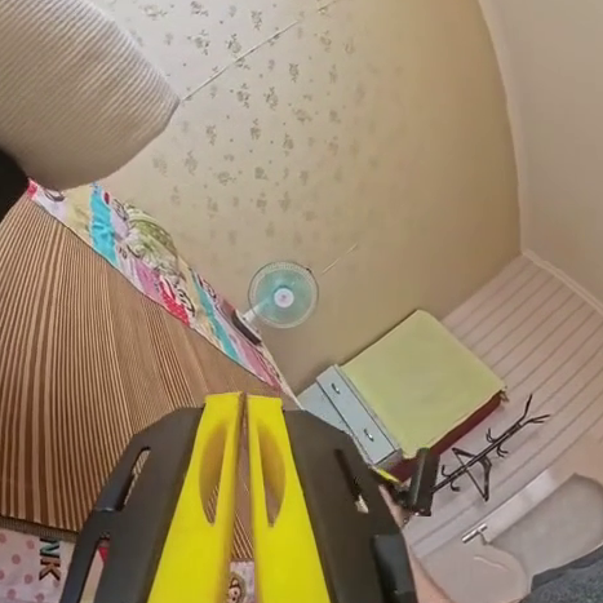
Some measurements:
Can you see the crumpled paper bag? No.
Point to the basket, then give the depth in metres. Can't see any basket.
Estimate depth: the bed at <49, 351>. 0.56 m.
